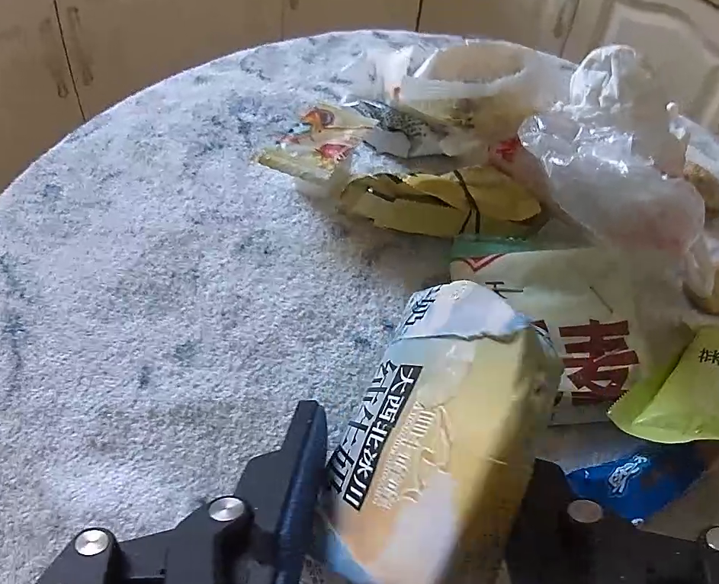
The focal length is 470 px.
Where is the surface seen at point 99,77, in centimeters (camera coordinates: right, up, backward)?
(-48.6, 39.3, -73.4)

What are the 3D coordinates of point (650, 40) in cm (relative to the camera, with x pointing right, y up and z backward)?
(58.1, 52.4, -75.6)

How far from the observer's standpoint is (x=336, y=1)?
982 millimetres

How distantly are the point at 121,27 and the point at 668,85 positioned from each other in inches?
42.03

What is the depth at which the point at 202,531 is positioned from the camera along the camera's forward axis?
0.072m

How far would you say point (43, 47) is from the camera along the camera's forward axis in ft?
2.004

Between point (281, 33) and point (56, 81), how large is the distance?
1.645ft

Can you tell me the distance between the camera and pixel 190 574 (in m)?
0.062

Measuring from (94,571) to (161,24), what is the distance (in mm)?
939

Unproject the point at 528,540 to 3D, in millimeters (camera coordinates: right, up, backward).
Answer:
(29, -44, -73)

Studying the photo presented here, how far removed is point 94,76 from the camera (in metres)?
0.724

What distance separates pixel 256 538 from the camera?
2.92 inches

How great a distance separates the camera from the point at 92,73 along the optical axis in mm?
717

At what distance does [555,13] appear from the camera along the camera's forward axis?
2.906 ft

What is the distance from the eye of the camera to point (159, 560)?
2.68 inches

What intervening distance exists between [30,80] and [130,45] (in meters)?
0.201
